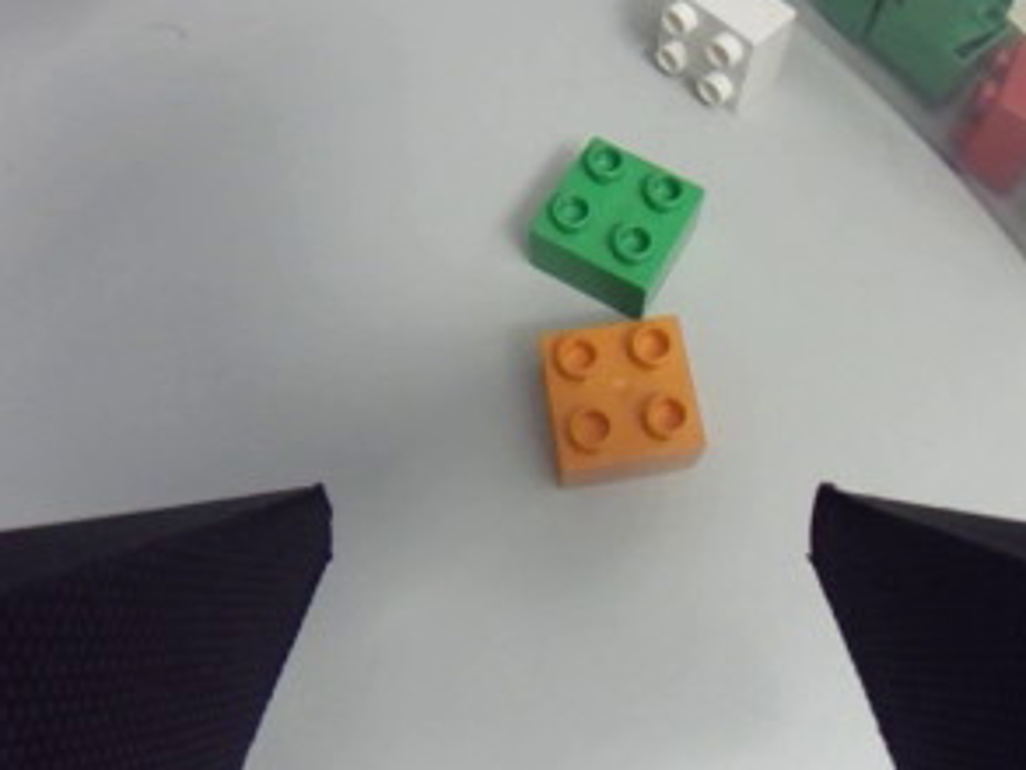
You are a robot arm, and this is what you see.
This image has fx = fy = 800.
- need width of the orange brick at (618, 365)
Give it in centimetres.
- 3.1 cm
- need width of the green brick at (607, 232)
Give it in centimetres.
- 3.1 cm
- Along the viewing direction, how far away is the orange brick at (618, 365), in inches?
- 6.8 in
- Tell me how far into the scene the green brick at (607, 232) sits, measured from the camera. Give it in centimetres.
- 18.5 cm
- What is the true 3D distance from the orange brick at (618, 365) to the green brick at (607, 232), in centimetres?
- 3.3 cm
